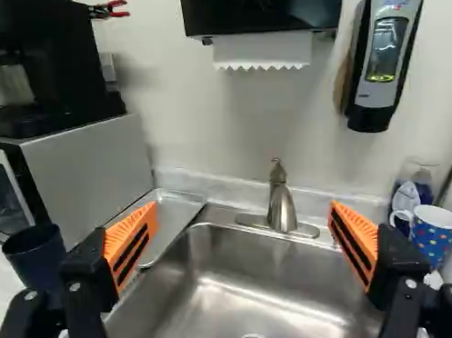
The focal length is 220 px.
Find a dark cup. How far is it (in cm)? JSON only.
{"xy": [35, 251], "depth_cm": 38.0}
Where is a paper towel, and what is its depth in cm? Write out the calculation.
Location: (286, 49)
Opposite edges: (213, 53), (311, 49)
Apparent size = √((311 − 213)² + (53 − 49)²) = 98 px
True size ≈ 19.5 cm
Depth = focal length × true size ÷ apparent size = 220 × 19.5 ÷ 98 = 43.8 cm
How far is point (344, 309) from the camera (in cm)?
58.7
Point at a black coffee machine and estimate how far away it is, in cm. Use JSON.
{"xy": [13, 19], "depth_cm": 42.0}
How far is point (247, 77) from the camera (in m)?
0.648
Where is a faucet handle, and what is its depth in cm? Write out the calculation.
Location: (278, 176)
Opposite edges: (277, 184), (280, 159)
Apparent size = √((280 − 277)² + (184 − 159)²) = 25 px
True size ≈ 7.2 cm
Depth = focal length × true size ÷ apparent size = 220 × 7.2 ÷ 25 = 63.4 cm
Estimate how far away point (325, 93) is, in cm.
60.1
